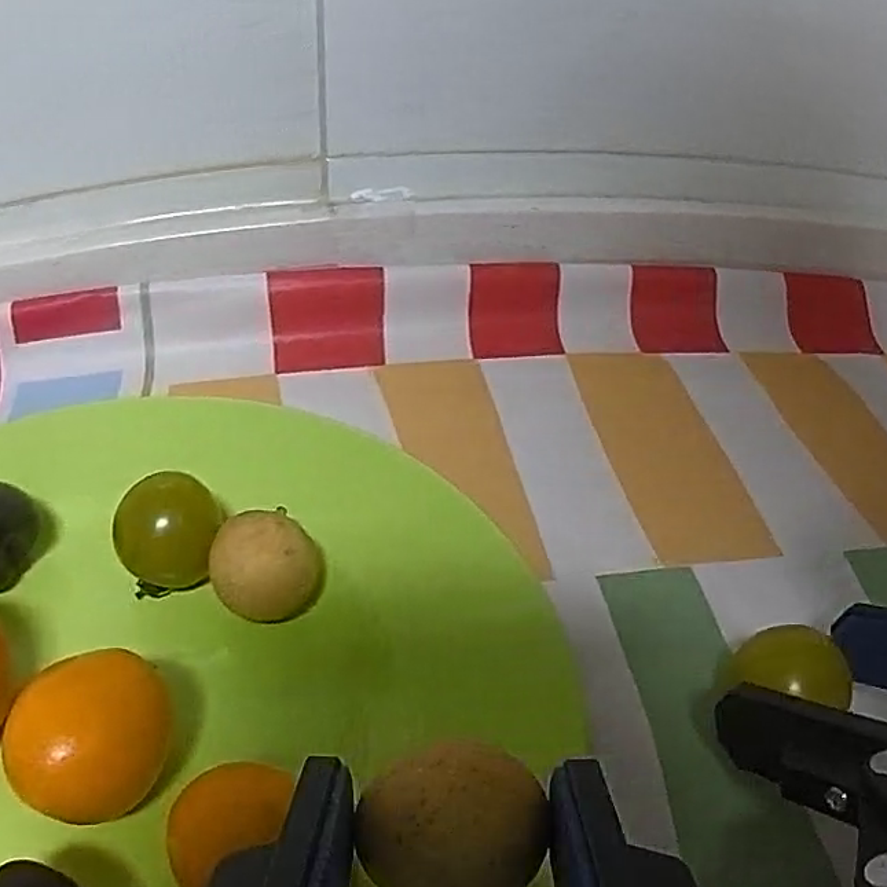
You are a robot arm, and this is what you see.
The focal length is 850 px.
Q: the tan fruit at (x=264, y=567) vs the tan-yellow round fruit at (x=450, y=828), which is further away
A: The tan fruit.
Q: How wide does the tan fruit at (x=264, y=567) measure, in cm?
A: Around 2.7 centimetres.
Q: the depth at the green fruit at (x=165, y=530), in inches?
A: Around 7.4 inches.
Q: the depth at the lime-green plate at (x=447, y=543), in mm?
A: Around 197 millimetres.
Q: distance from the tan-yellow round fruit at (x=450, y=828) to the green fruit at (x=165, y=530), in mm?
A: Around 110 millimetres.
